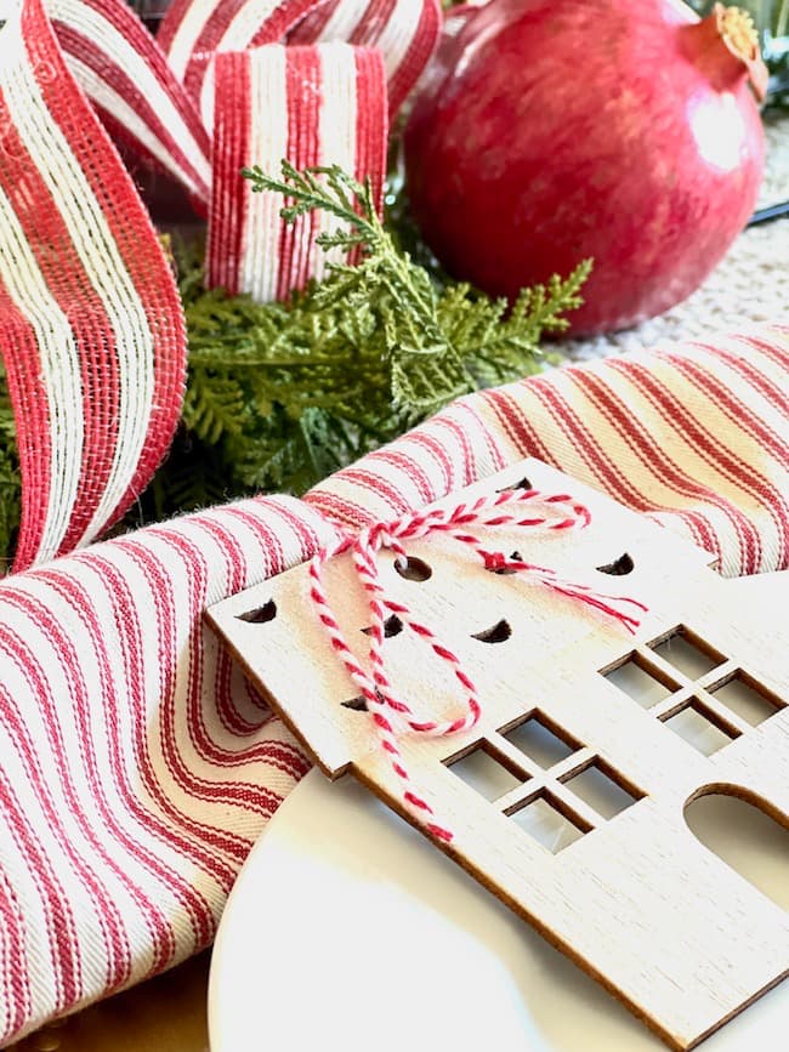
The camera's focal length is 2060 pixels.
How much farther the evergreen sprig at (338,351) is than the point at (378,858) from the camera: 14.5 cm.
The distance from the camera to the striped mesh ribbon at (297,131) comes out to 54.1 cm.
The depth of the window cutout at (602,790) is 38.0 cm.
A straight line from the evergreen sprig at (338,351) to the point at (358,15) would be 13.3 cm long.
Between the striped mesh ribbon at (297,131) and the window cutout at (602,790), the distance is 23.1 cm.
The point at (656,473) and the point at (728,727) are 9.8 cm apart.
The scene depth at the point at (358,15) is 59.5 cm.
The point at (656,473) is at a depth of 47.2 cm.
